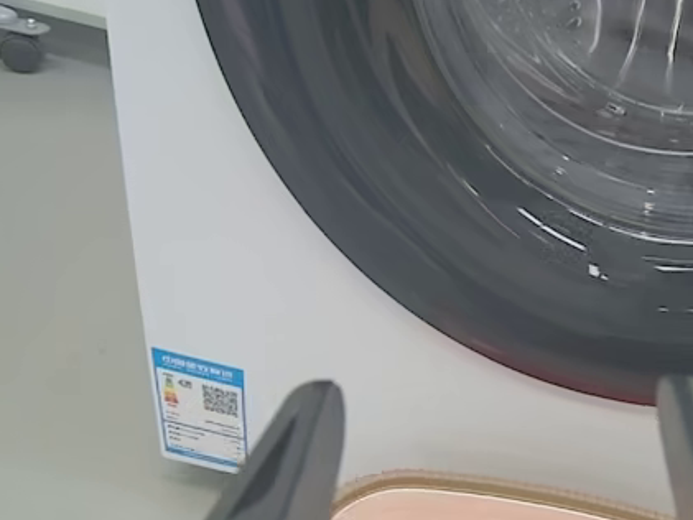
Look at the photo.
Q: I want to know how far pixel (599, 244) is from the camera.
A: around 391mm
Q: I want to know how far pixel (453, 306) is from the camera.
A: around 417mm
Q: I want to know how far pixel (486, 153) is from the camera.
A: around 394mm
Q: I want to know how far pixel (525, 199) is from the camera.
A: around 397mm
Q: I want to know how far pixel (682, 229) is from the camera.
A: around 379mm
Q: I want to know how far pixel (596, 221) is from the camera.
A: around 392mm
